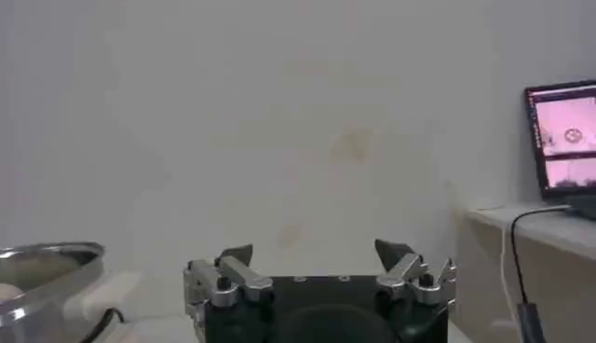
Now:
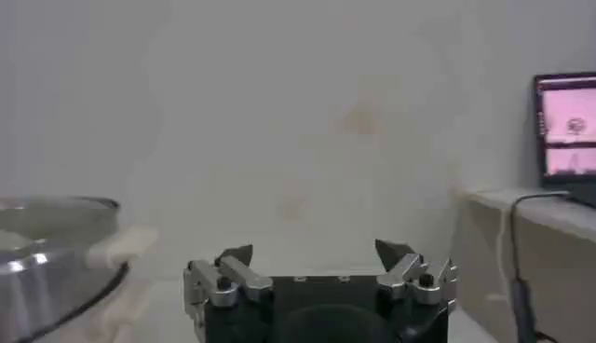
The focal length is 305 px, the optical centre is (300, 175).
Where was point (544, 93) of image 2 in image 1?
[537, 105]
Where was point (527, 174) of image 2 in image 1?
[528, 189]
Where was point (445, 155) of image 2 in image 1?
[441, 173]
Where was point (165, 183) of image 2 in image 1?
[160, 217]
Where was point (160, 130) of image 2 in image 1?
[154, 165]
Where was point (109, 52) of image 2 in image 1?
[102, 94]
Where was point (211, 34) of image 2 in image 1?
[200, 70]
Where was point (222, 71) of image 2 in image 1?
[211, 105]
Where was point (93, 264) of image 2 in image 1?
[70, 316]
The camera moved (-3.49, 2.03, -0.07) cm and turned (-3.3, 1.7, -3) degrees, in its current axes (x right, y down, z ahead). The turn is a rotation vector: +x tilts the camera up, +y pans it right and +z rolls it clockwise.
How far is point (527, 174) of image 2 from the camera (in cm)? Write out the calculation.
In image 1: (528, 189)
Lens distortion: small
Corrected for the turn = (528, 189) rotated by (3.3, -1.7, 3) degrees = (513, 183)
Disparity in x = 513 - 527 = -14 px
Pixels from centre = 513 - 300 = 213 px
Depth = (focal length * move right - pixels from centre * move ahead) / disparity = (305 * (-3.49) - 213 * (-0.07)) / (-14) = (-1064.45 - (-14.91)) / (-14) = -1049.54 / (-14) = 75.0 cm
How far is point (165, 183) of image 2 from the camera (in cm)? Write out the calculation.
In image 1: (160, 217)
Lens distortion: small
Corrected for the turn = (160, 217) rotated by (3.3, -1.7, 3) degrees = (148, 192)
Disparity in x = 148 - 165 = -17 px
Pixels from centre = 148 - 300 = -152 px
Depth = (focal length * move right - pixels from centre * move ahead) / disparity = (305 * (-3.49) - (-152) * (-0.07)) / (-17) = (-1064.45 - 10.64) / (-17) = -1075.09 / (-17) = 63.2 cm
